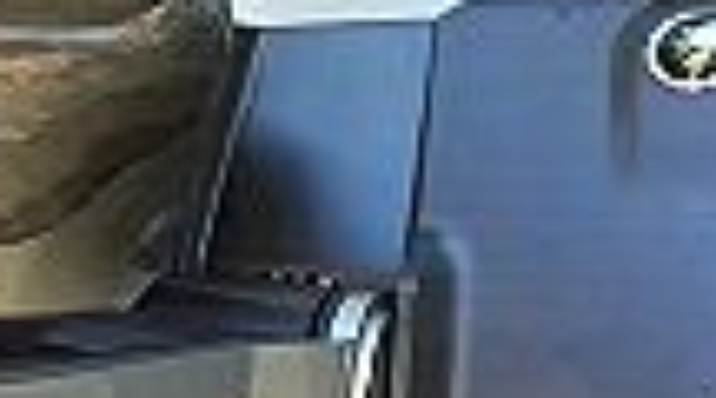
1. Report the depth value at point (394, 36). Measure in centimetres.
Point (394, 36) sits about 50.7 cm away.
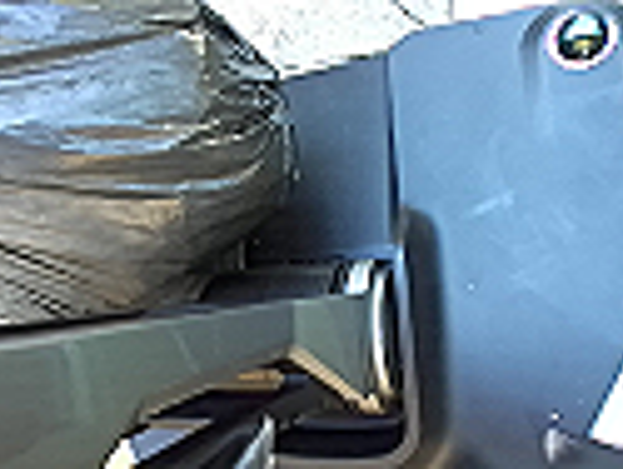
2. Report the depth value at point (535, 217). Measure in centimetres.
Point (535, 217) sits about 38.2 cm away.
